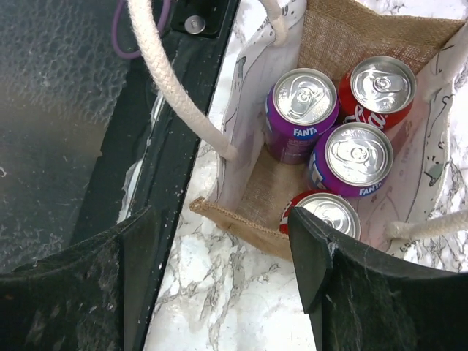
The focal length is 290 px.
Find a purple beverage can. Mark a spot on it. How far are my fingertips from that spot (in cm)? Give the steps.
Where the fingertips would meet: pixel (222, 212), depth ≈ 14.9 cm
Purple beverage can: pixel (352, 157), depth ≈ 23.1 cm
Ahead = object depth − fingertip depth = 23.1 − 14.9 = 8.2 cm
Right of the fingertips ≈ 10.1 cm
Down from the fingertips ≈ -3.4 cm
Total distance = √(ahead² + right² + down²) = √(8.2² + 10.1² + (-3.4)²) = 13.4 cm
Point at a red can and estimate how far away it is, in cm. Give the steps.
Position in the image: (377, 91)
Edges: (339, 84), (413, 98)
Apparent size = √((413 − 339)² + (98 − 84)²) = 75 px
True size ≈ 6.0 cm
Distance = focal length × true size ÷ apparent size = 290 × 6.0 ÷ 75 = 23.2 cm
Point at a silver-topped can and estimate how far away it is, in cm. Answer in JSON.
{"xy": [330, 208], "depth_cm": 22.3}
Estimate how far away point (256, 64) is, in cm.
23.7
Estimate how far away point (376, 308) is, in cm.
6.0
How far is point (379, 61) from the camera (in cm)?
24.3
